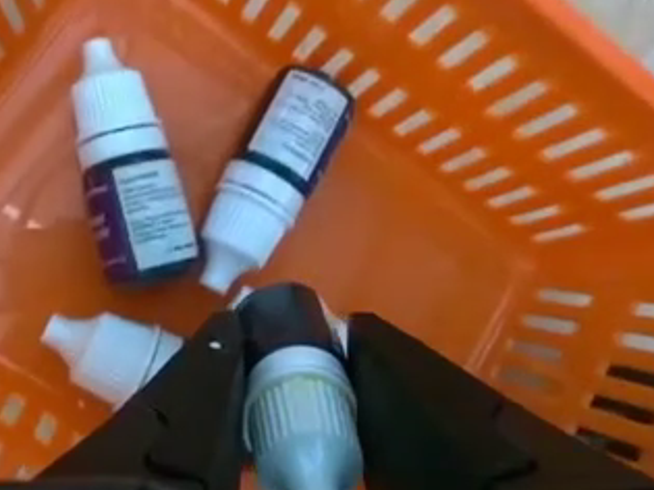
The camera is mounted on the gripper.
Does the small bottle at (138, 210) need to be pushed right or left to be horizontally centred in the photo?
right
The small bottle stays where it is. Does the cap at (115, 349) need to move up or down in the image to get there?
up
In terms of width, is the small bottle larger than 7 mm? Yes or no?
yes
